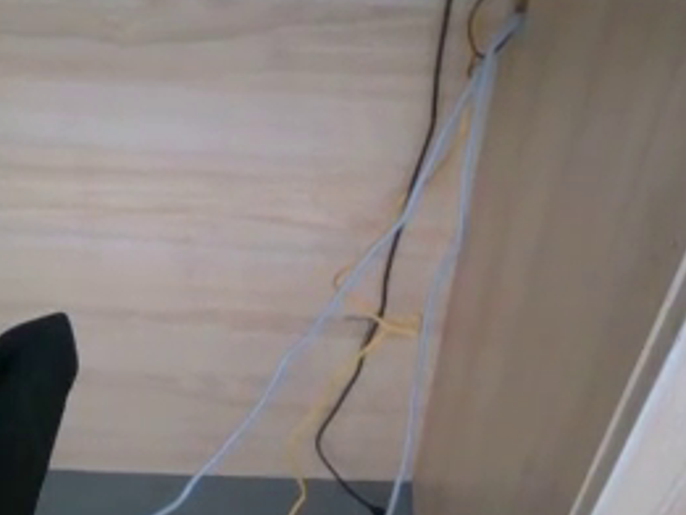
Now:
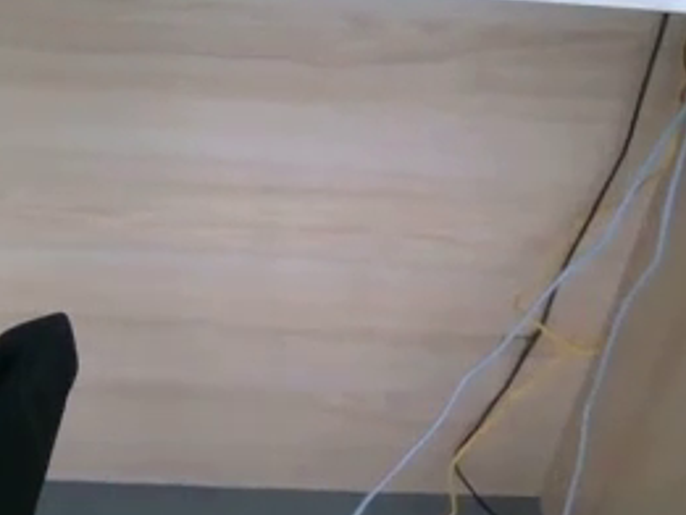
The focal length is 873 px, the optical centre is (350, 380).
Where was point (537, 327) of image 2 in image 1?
[378, 307]
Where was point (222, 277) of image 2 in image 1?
[55, 257]
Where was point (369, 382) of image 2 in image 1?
[220, 364]
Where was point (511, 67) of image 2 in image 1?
[305, 43]
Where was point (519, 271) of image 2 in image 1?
[350, 252]
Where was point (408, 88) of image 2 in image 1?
[206, 65]
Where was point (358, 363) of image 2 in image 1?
[206, 346]
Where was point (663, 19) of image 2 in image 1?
out of view
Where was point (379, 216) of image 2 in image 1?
[200, 196]
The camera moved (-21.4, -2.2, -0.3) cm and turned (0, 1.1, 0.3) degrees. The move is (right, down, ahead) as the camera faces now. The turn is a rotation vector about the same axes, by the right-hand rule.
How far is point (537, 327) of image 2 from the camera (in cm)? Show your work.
Same point in image 1: (378, 307)
Lens distortion: small
With the camera's turn undone = (378, 307) rotated by (0, -1.1, -0.3) degrees = (361, 307)
Disparity in x = 361 - 537 = -176 px
Pixels from centre = 361 - 350 = 11 px
Depth = (focal length × move right - pixels from centre × move ahead) / disparity = (873 × (-21.4) - 11 × (-0.3)) / (-176) = (-18682.2 - (-3.3)) / (-176) = -18678.9 / (-176) = 106.1 cm
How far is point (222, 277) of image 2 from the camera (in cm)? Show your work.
Same point in image 1: (55, 257)
Lens distortion: small
With the camera's turn undone = (55, 257) rotated by (0, -1.1, -0.3) degrees = (36, 258)
Disparity in x = 36 - 222 = -186 px
Pixels from centre = 36 - 350 = -314 px
Depth = (focal length × move right - pixels from centre × move ahead) / disparity = (873 × (-21.4) - (-314) × (-0.3)) / (-186) = (-18682.2 - 94.2) / (-186) = -18776.4 / (-186) = 100.9 cm
